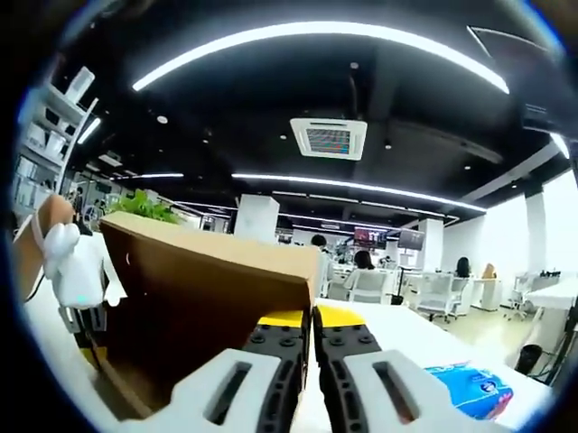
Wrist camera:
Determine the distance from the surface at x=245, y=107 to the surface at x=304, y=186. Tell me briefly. Around 2.42m, point to point.
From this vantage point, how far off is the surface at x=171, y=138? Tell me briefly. It's about 2.71m away.
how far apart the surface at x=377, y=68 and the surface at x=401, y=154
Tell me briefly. Best guess: 1.63m.
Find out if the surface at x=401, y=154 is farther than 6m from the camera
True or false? False.
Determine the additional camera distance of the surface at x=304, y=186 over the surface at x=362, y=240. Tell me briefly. Around 0.95m, I think.
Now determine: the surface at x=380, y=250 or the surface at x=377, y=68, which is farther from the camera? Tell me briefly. That would be the surface at x=380, y=250.
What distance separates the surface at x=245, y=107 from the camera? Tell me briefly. The surface at x=245, y=107 sits about 2.19m away.
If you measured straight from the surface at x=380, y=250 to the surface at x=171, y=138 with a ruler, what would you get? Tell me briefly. Close to 4.56m.
